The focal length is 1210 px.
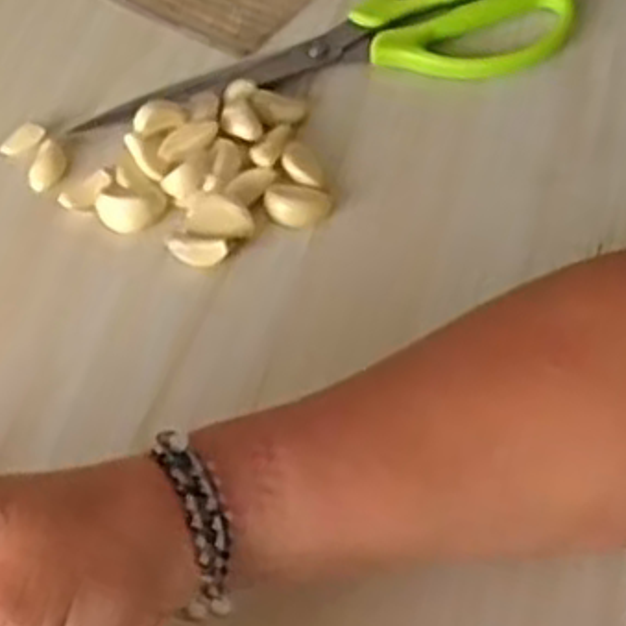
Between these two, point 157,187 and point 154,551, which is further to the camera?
point 157,187

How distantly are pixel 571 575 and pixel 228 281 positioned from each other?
186 millimetres

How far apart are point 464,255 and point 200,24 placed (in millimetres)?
197

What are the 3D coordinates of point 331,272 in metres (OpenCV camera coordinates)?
(0.008, -0.018, 0.520)

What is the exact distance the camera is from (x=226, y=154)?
1.760 feet

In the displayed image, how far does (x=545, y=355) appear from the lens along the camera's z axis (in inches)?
15.52

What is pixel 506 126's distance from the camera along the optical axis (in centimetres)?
54.6

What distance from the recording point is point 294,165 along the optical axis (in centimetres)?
53.2

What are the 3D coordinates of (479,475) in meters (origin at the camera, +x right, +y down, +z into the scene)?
(0.053, 0.051, 0.391)

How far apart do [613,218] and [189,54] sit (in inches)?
8.87

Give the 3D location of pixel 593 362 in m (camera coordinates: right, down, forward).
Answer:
(0.090, 0.016, 0.391)

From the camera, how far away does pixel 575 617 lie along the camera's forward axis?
0.417 m

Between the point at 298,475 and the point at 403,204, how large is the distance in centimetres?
18.9

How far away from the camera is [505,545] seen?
404mm

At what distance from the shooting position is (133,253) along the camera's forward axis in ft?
1.709

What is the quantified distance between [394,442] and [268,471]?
0.135ft

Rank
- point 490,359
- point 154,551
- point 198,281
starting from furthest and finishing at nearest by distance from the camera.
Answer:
point 198,281
point 490,359
point 154,551

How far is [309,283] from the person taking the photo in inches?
20.35

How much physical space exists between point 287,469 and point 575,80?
27.7cm

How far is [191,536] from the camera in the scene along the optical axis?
364 millimetres

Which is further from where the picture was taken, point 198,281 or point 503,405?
point 198,281

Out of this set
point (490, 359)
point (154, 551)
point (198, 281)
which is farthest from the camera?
point (198, 281)
